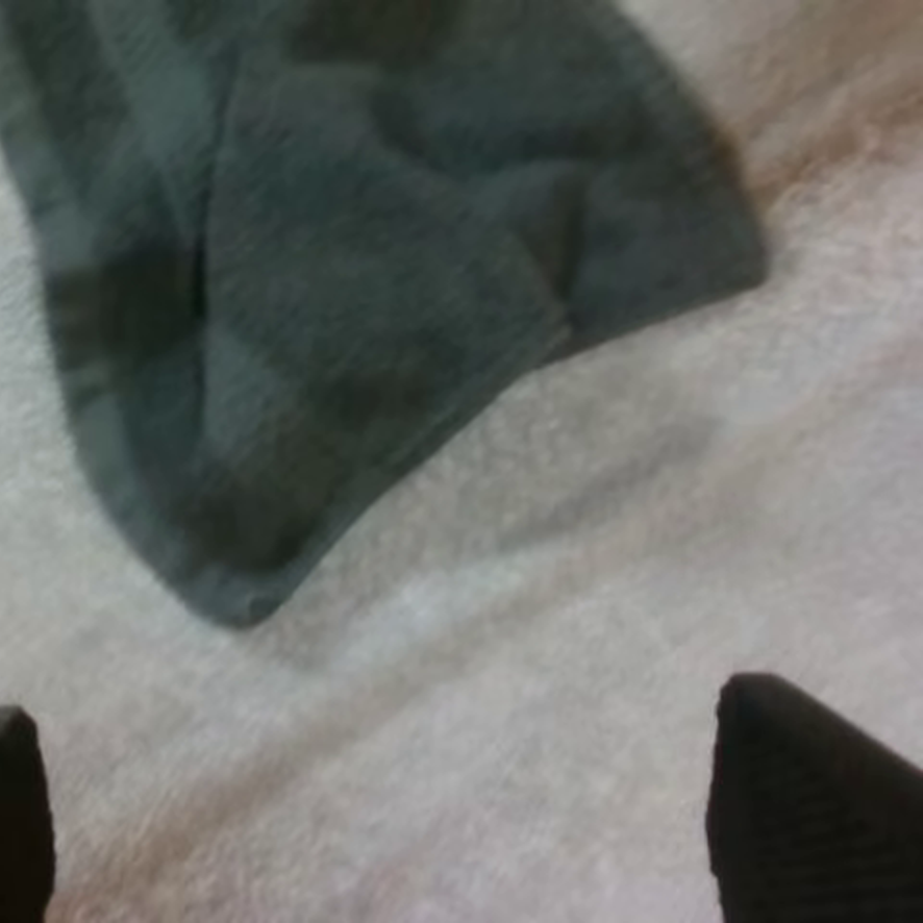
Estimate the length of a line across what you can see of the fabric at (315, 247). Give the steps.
Actual size ≈ 22.0 cm
Endpoints: (50, 327), (708, 130)
Size in the image = √((708 - 50)² + (327 - 130)²) = 687 px
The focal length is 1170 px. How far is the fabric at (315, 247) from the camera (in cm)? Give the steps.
Distance = focal length · actual size / size in the image = 1170 · 22.0 / 687 = 37.5 cm
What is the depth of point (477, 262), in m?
0.360
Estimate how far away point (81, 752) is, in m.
0.319
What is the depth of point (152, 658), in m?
0.327
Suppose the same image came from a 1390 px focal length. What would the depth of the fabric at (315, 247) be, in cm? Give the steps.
Distance = focal length · actual size / size in the image = 1390 · 22.0 / 687 = 44.5 cm
